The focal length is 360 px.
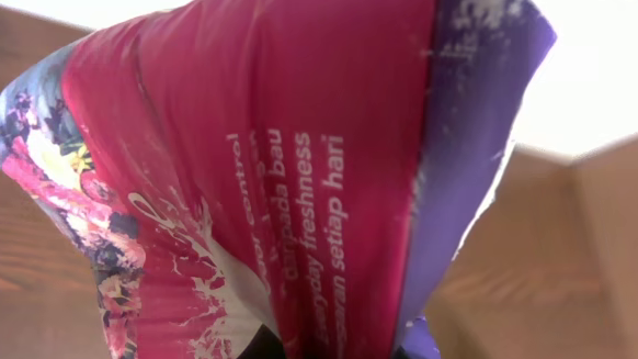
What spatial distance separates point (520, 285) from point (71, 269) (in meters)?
0.74

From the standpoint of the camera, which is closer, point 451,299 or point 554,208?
point 451,299

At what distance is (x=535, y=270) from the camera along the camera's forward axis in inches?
28.54

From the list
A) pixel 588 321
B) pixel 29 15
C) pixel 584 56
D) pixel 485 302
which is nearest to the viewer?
pixel 29 15

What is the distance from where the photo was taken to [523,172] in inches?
32.34

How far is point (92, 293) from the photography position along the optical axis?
0.40 m

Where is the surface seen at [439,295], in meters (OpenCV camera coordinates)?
(0.203, 0.196, 0.602)

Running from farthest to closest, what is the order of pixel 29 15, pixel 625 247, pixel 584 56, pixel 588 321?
pixel 625 247
pixel 588 321
pixel 584 56
pixel 29 15

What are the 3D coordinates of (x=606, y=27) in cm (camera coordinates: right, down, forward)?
(42.6, -22.4, 51.6)

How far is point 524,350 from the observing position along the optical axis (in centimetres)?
64.1

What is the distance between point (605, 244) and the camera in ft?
2.74

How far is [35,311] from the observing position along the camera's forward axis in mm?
378

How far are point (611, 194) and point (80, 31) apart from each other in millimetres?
1116

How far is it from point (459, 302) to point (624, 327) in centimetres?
47.7

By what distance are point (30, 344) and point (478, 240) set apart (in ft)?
2.25

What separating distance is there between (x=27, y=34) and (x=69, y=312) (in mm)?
362

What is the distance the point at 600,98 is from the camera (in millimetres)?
674

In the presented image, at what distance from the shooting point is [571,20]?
1.647ft

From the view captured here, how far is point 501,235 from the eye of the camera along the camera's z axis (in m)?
0.72

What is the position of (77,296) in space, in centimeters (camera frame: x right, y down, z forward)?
(-27.0, 13.1, 39.7)

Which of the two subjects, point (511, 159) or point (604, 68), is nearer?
point (604, 68)

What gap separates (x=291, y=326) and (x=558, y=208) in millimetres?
956

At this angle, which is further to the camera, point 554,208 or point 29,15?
point 554,208
